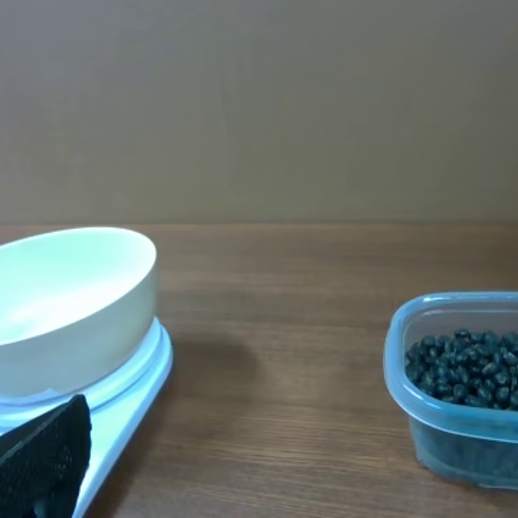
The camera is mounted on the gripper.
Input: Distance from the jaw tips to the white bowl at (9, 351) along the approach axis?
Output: ~14.3 centimetres
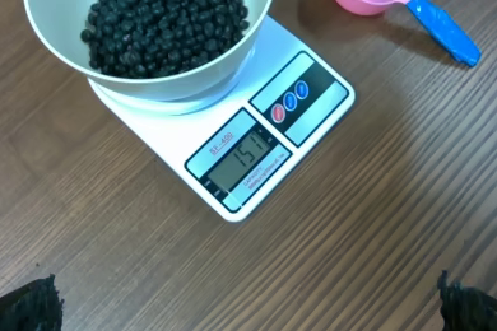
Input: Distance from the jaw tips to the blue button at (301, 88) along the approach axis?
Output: ~26.0 centimetres
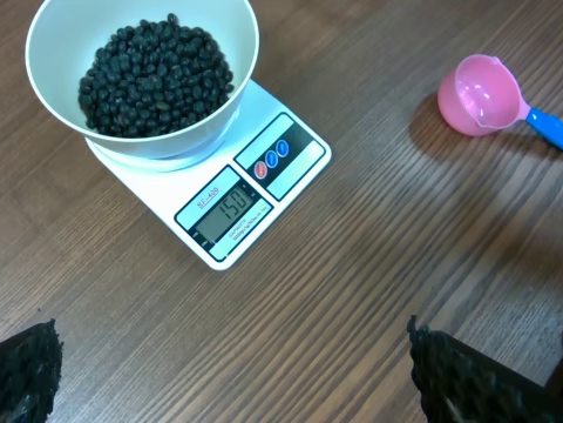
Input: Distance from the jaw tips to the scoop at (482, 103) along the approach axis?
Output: ~29.5 centimetres
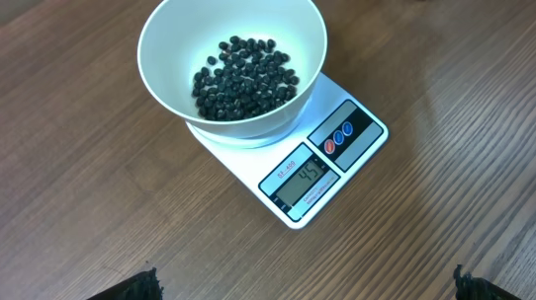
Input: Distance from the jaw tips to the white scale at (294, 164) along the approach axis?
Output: ~23.5 centimetres
